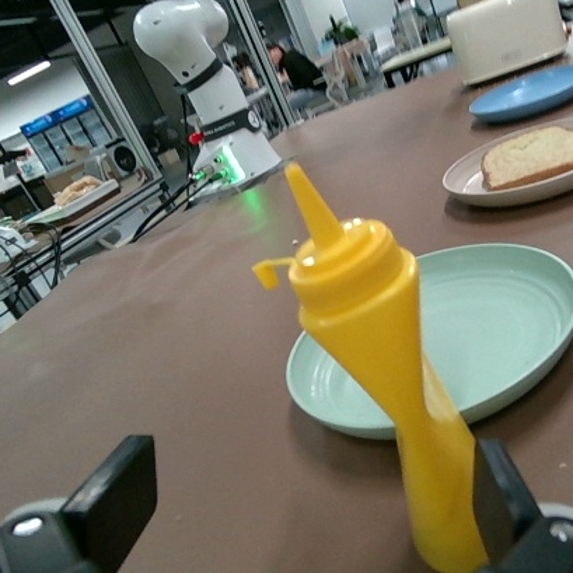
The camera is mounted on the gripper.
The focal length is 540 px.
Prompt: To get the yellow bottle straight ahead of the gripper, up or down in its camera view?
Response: up

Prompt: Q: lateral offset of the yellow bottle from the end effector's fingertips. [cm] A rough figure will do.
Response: right 1

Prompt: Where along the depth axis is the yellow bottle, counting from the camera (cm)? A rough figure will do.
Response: 17

